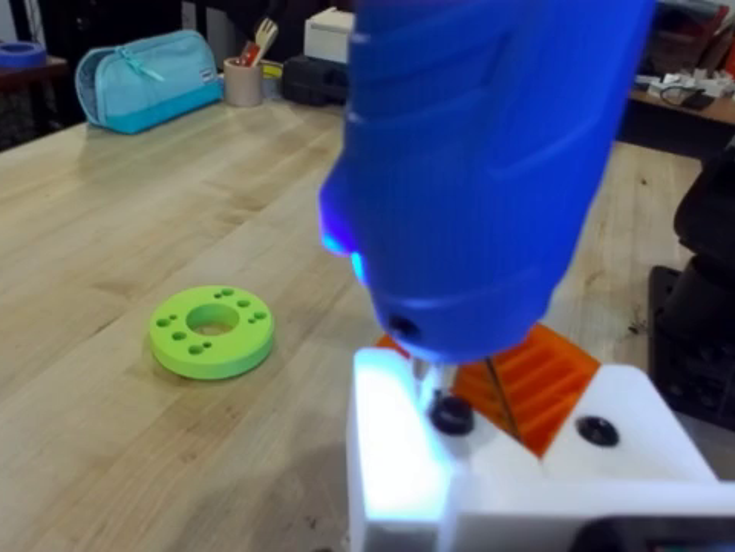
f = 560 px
The estimated depth of the lime-green disc near (212, 330) from the camera is 41 centimetres.
The distance from the camera to the spot at (264, 109) is 83 centimetres.
Seen from the camera, the spot at (651, 293) lies at a depth of 53 centimetres.
In camera coordinates, the spot at (23, 376) has a depth of 36 centimetres.
